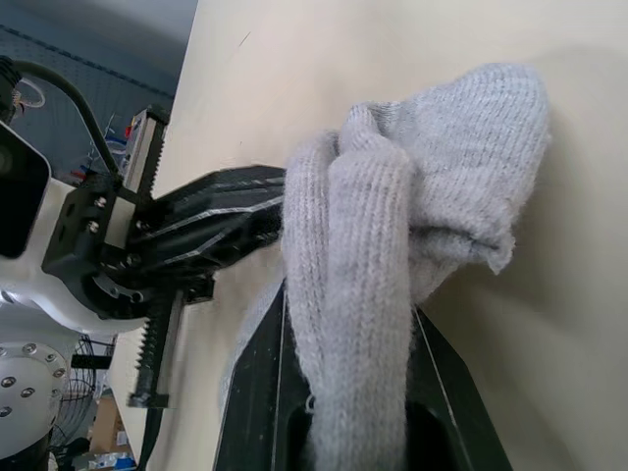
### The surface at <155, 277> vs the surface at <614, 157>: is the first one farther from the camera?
Yes

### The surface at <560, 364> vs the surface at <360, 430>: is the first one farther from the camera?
Yes

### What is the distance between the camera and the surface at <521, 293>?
8.4 centimeters

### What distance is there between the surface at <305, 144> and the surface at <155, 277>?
8.5 centimeters

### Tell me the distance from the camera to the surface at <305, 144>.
8.3 centimeters

